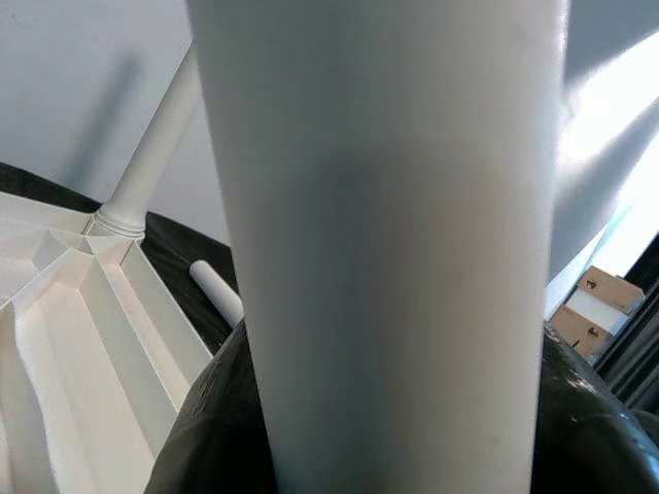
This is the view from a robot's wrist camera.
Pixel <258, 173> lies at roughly 6 centimetres from the camera.
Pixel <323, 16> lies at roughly 5 centimetres from the camera.
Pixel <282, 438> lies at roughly 6 centimetres from the camera.
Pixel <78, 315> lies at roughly 30 centimetres from the camera.
